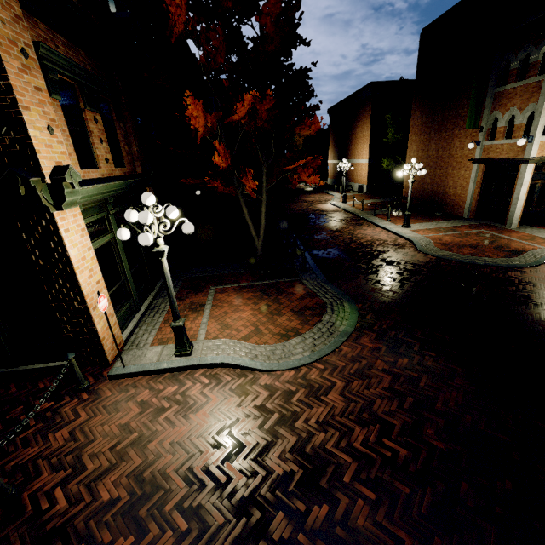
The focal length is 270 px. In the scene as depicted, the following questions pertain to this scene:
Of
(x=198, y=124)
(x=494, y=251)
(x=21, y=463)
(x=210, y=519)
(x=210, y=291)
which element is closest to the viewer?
(x=210, y=519)

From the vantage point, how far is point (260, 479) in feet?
13.0

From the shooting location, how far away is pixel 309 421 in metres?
4.75

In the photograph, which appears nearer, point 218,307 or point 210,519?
point 210,519

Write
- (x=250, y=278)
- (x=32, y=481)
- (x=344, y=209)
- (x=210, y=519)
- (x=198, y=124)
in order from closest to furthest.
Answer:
(x=210, y=519)
(x=32, y=481)
(x=198, y=124)
(x=250, y=278)
(x=344, y=209)

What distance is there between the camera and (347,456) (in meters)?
4.15

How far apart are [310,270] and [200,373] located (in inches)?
239

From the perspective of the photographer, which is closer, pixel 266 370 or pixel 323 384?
pixel 323 384

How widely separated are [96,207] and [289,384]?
623cm

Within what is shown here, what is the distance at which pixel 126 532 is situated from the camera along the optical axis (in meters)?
3.48

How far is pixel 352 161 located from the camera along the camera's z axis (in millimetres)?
33000

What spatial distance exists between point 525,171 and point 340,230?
9.05 metres

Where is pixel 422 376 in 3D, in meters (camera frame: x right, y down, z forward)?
(3.04, 2.11, 5.51)

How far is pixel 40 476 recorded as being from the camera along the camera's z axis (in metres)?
4.20

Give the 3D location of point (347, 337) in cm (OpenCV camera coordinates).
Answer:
(185, 162, 677)

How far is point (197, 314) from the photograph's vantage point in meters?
8.20

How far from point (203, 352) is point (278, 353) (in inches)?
70.0

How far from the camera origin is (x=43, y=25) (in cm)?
550

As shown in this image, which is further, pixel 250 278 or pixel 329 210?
pixel 329 210

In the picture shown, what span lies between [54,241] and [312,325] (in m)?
6.05

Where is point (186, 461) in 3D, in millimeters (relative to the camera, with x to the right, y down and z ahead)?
(-1353, 2953, 4266)

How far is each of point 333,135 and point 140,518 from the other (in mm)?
43672

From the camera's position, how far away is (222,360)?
20.2ft
